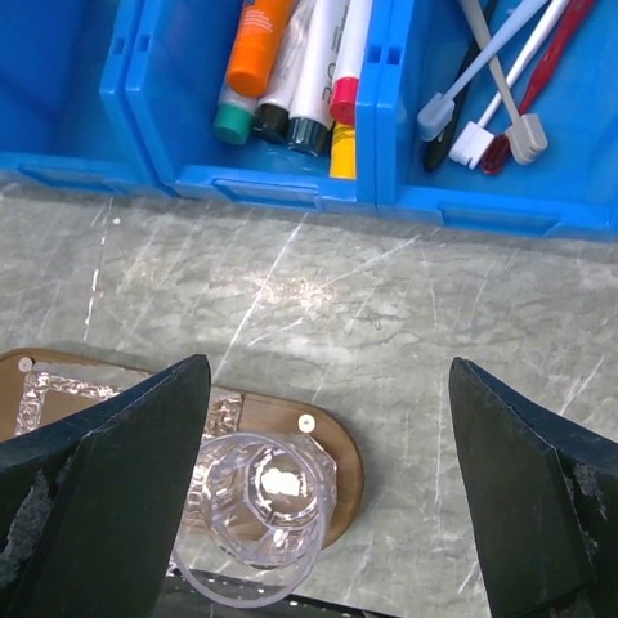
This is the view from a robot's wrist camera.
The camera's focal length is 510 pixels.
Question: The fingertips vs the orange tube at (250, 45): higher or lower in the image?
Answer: lower

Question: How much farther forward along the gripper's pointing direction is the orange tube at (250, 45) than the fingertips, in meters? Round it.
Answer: 0.28 m

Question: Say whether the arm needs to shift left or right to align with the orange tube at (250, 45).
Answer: left

